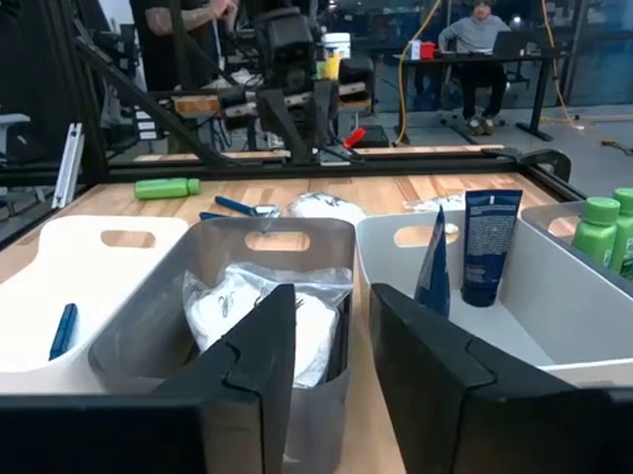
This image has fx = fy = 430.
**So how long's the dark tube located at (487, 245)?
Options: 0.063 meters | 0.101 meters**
0.101 meters

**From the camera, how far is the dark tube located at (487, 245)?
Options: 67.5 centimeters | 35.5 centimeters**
35.5 centimeters

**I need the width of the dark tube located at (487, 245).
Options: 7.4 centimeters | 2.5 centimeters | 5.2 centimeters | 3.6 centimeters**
3.6 centimeters

